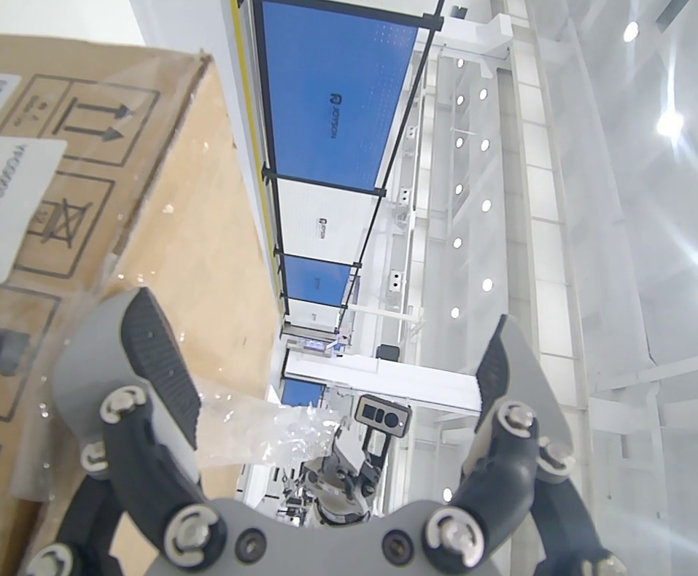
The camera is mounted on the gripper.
**Could you estimate how far the spot at pixel (650, 219) is from the camera?**
Roughly 4.03 m.

**If I'm looking through this camera, how far away is the spot at pixel (357, 174)?**
Roughly 3.08 m.

**I need the actual distance from the spot at pixel (650, 219) to the spot at pixel (693, 357), not the on-screen one.**
Roughly 1.60 m.

